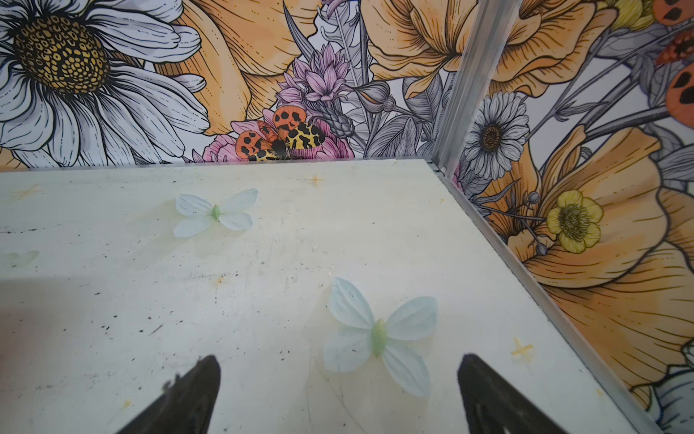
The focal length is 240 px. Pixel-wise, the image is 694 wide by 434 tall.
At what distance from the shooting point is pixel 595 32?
0.814ft

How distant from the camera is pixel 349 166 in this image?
40.7 centimetres

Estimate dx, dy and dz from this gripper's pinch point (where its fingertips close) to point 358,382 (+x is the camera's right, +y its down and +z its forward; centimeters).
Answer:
(1.5, 6.2, 9.4)

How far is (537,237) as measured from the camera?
324 millimetres

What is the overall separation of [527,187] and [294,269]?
328 millimetres

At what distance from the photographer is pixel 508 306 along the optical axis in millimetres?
243

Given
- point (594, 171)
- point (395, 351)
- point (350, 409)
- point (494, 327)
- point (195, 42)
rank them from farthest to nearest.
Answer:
point (195, 42), point (594, 171), point (494, 327), point (395, 351), point (350, 409)

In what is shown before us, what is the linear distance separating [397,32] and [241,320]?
40.9 cm

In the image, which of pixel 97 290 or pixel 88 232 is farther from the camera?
pixel 88 232

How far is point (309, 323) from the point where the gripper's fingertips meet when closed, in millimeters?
131

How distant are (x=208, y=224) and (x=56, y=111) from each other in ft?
0.94

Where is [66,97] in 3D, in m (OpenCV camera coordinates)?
(-0.377, -0.168, 0.335)

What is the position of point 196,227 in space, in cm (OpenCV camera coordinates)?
(-17.4, 0.1, 29.3)

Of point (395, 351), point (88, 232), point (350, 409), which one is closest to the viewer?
point (350, 409)

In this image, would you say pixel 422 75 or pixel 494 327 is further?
pixel 422 75

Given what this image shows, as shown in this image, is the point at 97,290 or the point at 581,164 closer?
the point at 97,290

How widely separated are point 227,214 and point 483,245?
324mm

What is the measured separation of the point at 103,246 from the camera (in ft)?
0.87

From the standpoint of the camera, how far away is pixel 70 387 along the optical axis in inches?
6.88

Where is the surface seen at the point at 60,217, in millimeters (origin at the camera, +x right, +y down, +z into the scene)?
(-337, -12, 292)

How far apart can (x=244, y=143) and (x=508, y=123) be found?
41.7cm

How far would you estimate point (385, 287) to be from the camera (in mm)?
250

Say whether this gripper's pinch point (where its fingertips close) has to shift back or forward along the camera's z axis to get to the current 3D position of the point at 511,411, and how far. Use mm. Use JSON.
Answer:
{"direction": "back", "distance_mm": 29}

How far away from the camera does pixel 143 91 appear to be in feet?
1.14

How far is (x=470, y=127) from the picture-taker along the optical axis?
429 mm

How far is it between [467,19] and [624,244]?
0.34m

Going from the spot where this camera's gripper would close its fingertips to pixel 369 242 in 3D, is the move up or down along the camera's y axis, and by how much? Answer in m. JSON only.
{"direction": "up", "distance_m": 0.033}
